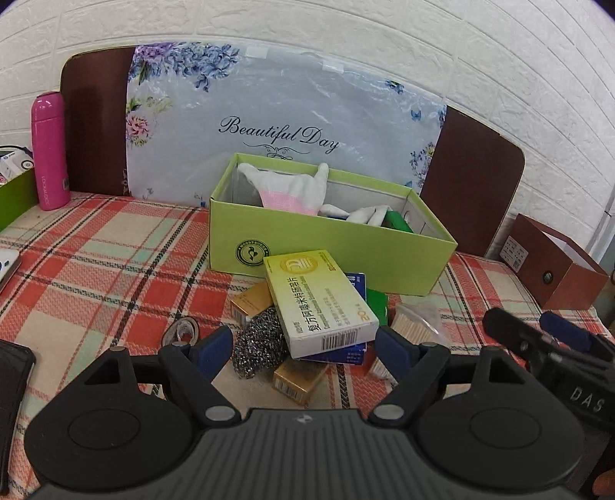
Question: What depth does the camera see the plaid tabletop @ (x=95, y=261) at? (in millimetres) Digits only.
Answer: 266

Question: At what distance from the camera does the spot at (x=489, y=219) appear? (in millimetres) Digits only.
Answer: 462

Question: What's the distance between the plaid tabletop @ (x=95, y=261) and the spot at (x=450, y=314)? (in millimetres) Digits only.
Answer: 443

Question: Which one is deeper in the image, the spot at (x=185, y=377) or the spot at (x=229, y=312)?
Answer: spot at (x=229, y=312)

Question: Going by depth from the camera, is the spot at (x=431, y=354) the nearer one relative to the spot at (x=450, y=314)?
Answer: Yes

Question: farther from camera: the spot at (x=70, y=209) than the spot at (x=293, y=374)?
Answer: Yes

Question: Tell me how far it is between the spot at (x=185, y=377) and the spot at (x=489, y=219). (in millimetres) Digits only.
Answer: 564

